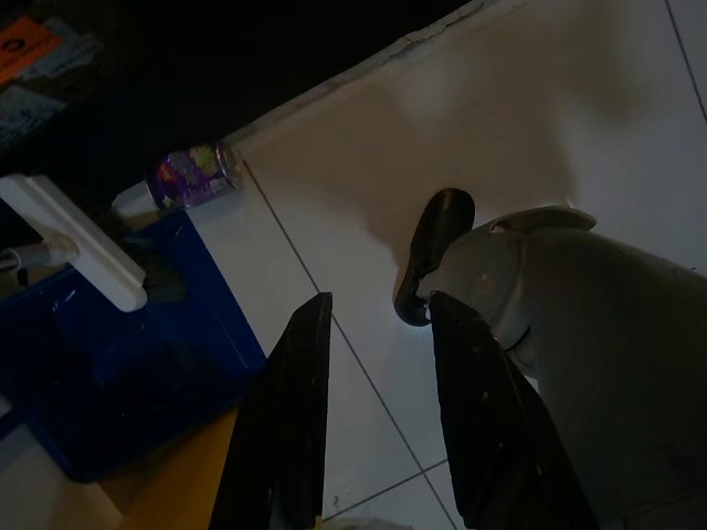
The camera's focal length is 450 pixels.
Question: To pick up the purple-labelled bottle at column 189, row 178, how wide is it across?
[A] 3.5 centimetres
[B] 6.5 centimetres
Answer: [B] 6.5 centimetres

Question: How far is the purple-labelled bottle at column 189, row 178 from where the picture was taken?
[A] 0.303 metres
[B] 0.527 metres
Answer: [B] 0.527 metres

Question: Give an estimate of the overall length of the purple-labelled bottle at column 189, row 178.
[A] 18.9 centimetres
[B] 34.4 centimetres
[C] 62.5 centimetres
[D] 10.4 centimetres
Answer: [D] 10.4 centimetres

